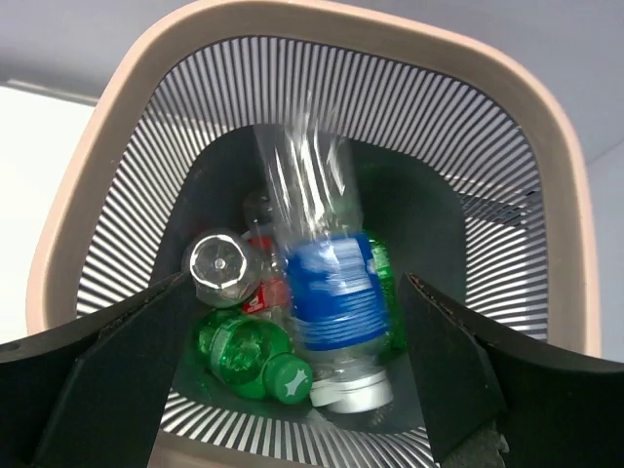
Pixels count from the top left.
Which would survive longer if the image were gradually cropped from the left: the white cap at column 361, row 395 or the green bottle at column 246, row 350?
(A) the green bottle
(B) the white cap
(B)
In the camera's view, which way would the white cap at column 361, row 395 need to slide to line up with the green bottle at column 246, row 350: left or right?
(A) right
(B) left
(B)
